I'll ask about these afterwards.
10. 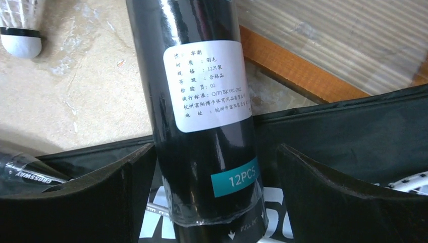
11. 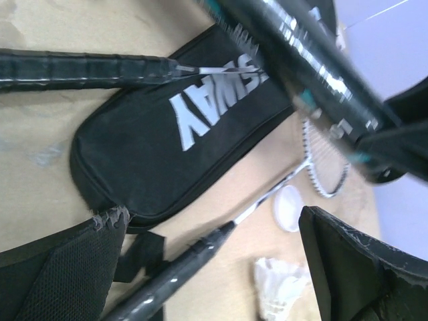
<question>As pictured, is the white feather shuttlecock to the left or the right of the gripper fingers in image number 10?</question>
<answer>Left</answer>
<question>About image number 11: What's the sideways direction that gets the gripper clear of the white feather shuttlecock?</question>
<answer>Left</answer>
